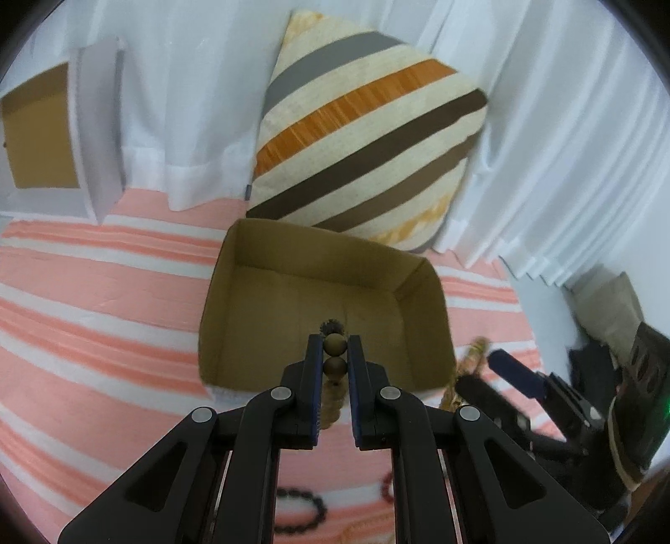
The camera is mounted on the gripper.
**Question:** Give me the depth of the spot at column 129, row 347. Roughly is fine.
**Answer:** 9 in, roughly.

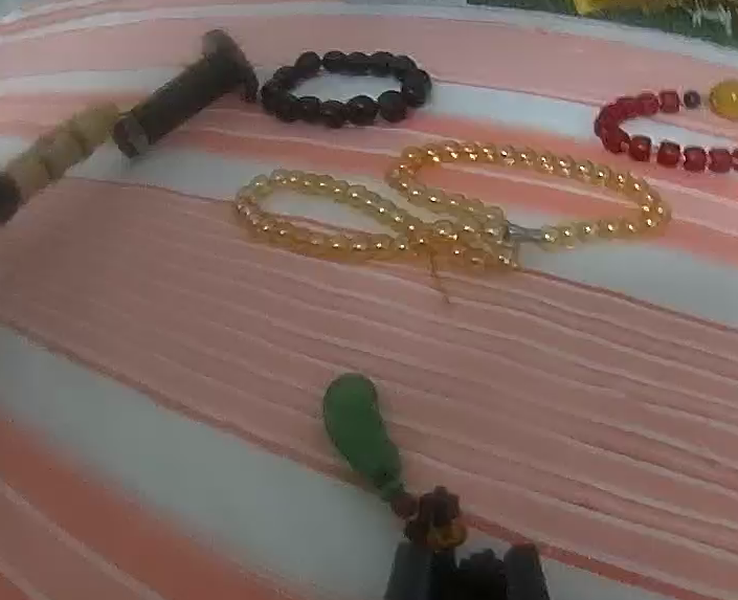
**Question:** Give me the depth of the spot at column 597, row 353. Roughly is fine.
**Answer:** 6 in, roughly.

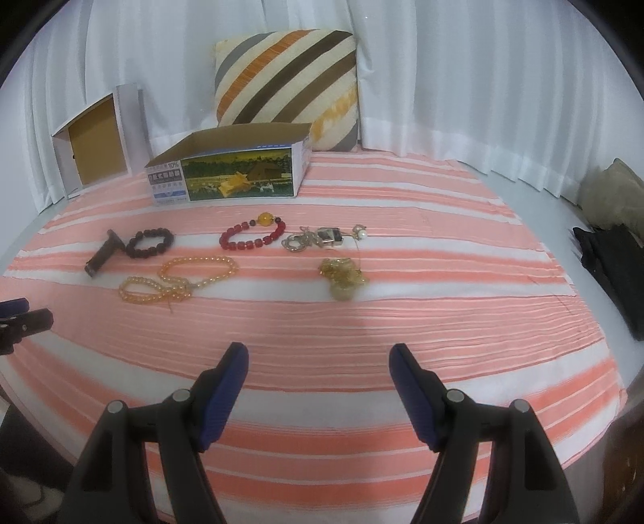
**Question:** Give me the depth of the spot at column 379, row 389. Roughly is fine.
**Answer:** 6 in, roughly.

